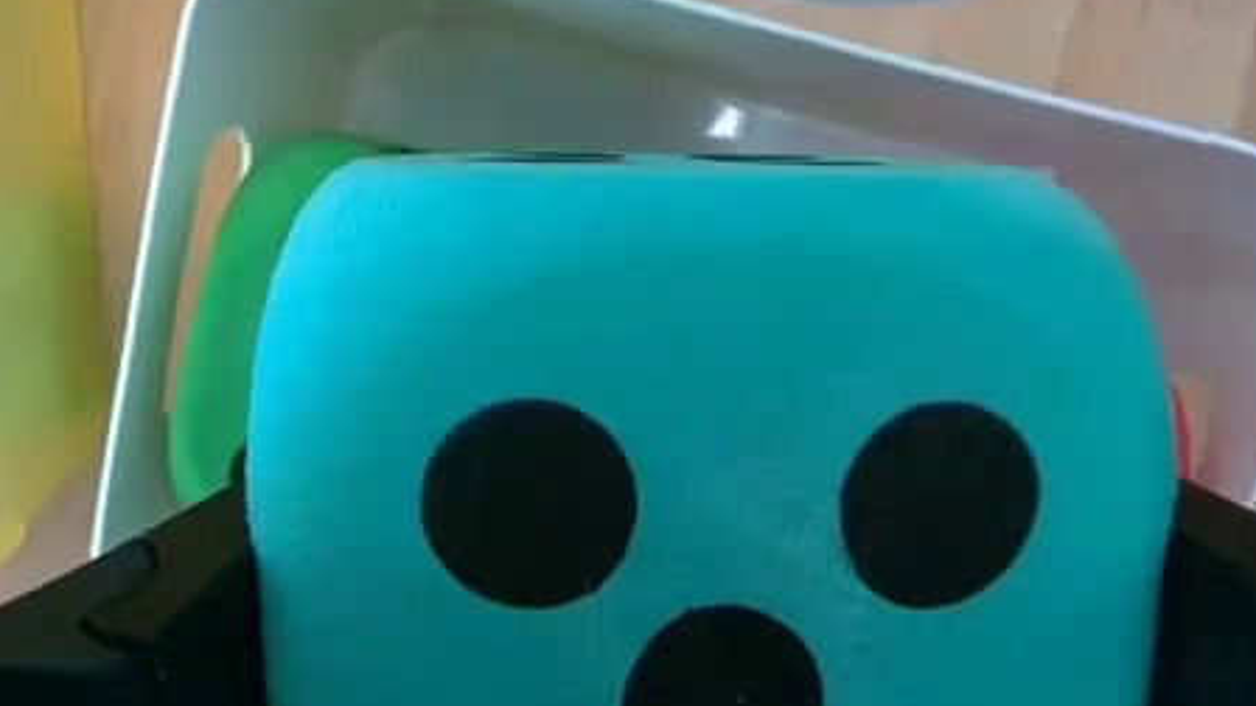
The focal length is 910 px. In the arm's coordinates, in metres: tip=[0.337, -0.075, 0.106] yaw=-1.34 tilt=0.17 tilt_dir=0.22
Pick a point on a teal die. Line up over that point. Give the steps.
Teal die: at (702, 486)
Where the gripper would land: (672, 454)
Error right in the image ≈ -0.001 m
Error up in the image ≈ 0.013 m, ignoring height (the point only appears below the landing spot because of the viewpoint)
Image right, in the arm's axes = (cos(yaw), sin(yaw)) = (cos(-1.34), sin(-1.34)) = (0.229, -0.973)
Image up, in the arm's axes = (-sin(yaw), cos(yaw)) = (0.973, 0.229)
Move = error right × image right + error up × image up = -0.001 × (0.229, -0.973) + 0.013 × (0.973, 0.229) = (0.012, 0.004) m
New position = tip + move = (0.337, -0.075) + (0.012, 0.004) = (0.349, -0.071) m
Length of the move = √(0.012² + 0.004²) = 0.013 m
Lined up to begin with (within 0.02 m)? 0.013 < 0.02, so yes
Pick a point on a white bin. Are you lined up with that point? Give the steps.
White bin: at (1254, 250)
Where the gripper would land: (672, 454)
Error right in the image ≈ 0.109 m
Error up in the image ≈ 0.017 m
Image right, in the arm's axes = (cos(yaw), sin(yaw)) = (cos(-1.34), sin(-1.34)) = (0.229, -0.973)
Image up, in the arm's axes = (-sin(yaw), cos(yaw)) = (0.973, 0.229)
Move = error right × image right + error up × image up = 0.109 × (0.229, -0.973) + 0.017 × (0.973, 0.229) = (0.042, -0.102) m
New position = tip + move = (0.337, -0.075) + (0.042, -0.102) = (0.379, -0.177) m
Length of the move = √(0.042² + (-0.102)²) = 0.110 m
Lined up (within 0.02 m)? 0.110 ≥ 0.02, so no
